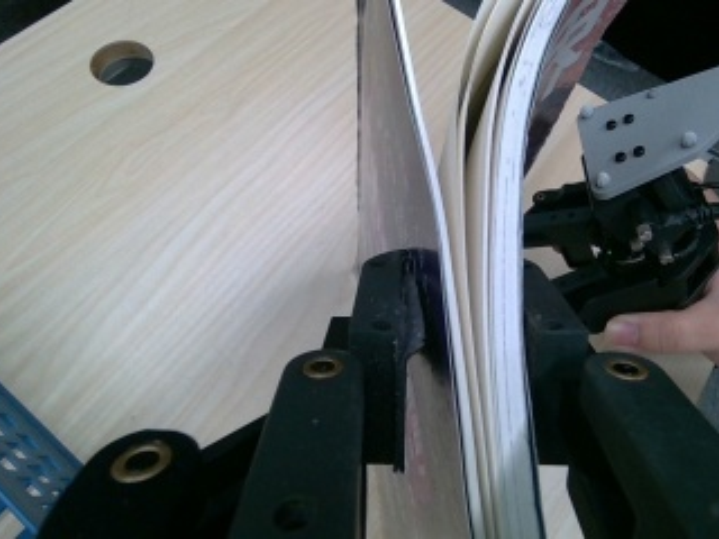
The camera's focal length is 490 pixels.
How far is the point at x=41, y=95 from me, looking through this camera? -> 41.2 centimetres
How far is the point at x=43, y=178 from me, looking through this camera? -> 38.1 centimetres
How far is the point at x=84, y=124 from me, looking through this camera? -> 40.1 centimetres
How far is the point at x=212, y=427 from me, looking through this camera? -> 31.3 centimetres
